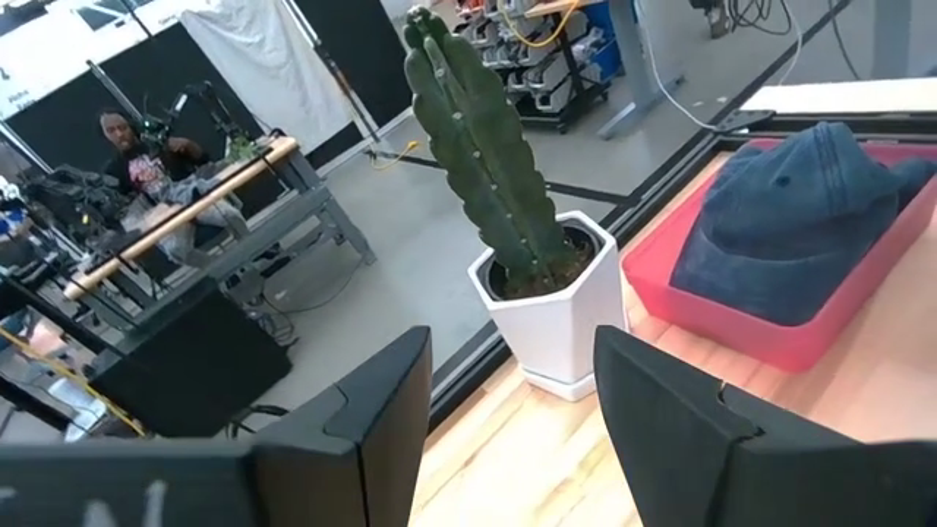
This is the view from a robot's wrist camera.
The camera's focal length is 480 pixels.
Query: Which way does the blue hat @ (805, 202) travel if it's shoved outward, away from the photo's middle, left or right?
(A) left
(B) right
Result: (B)
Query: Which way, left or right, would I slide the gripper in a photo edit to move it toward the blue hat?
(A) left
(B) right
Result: (B)
